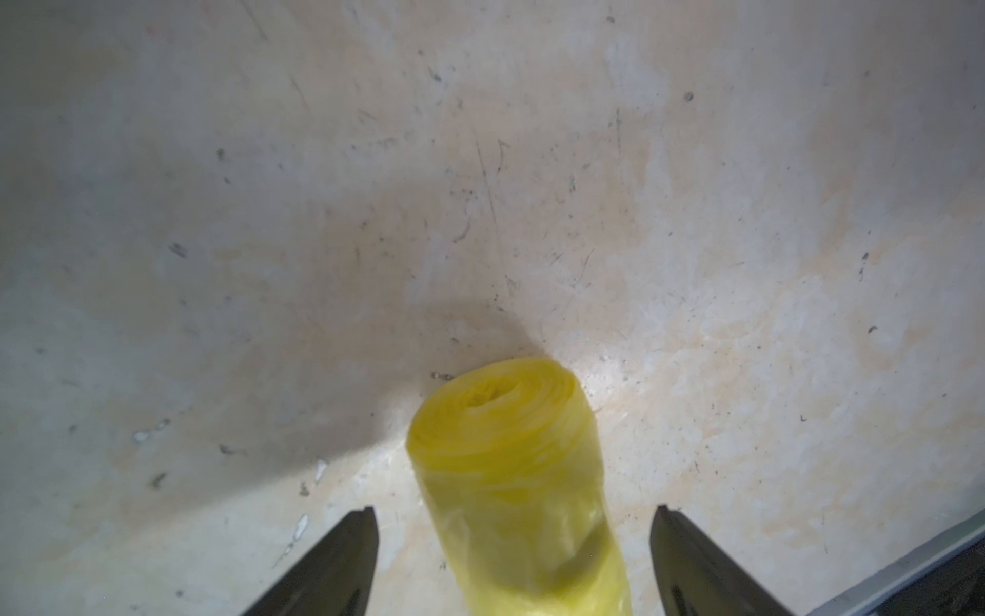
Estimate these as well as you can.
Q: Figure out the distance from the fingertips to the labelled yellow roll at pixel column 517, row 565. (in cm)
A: 1 cm
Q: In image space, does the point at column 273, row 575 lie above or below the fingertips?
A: below
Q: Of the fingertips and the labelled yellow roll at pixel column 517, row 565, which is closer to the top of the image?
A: the fingertips
